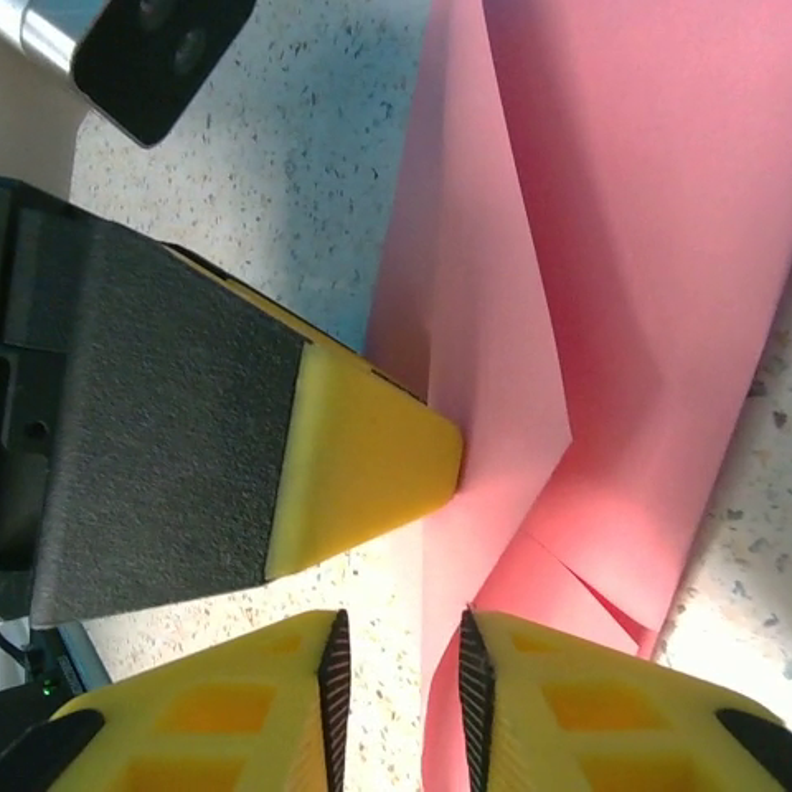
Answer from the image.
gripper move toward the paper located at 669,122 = Right 43 millimeters, up 67 millimeters, forward 47 millimeters
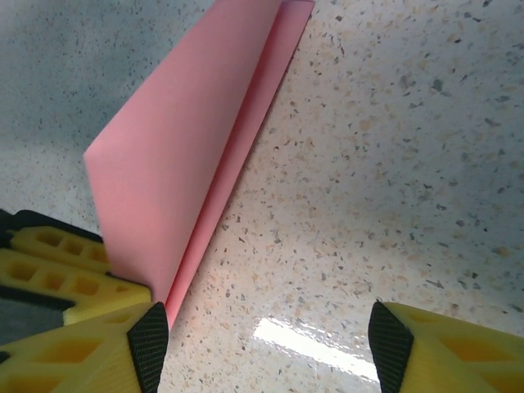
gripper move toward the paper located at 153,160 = Left 44 millimeters, up 31 millimeters, forward 50 millimeters
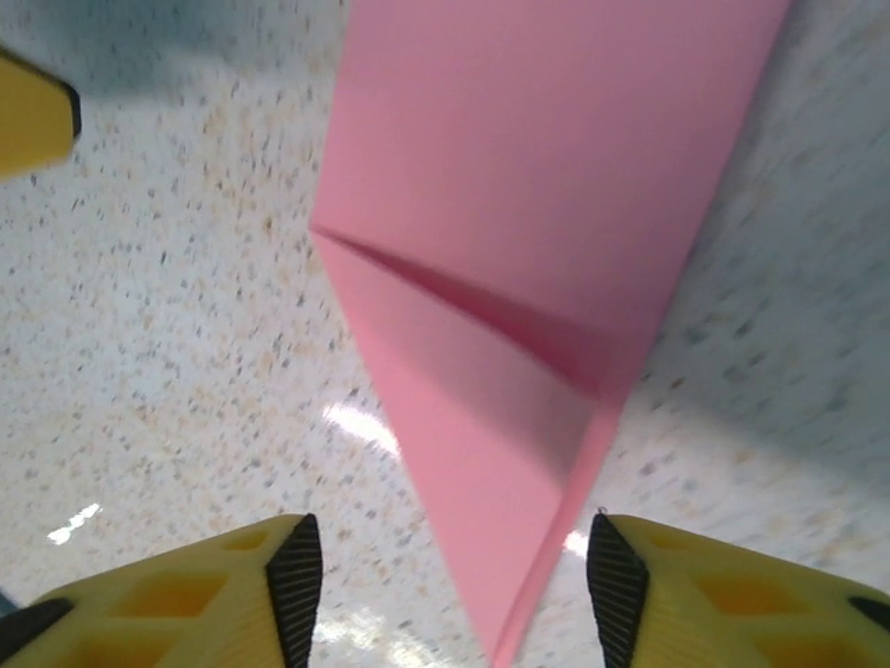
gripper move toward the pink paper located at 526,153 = Right 18 millimeters, up 54 millimeters, forward 73 millimeters
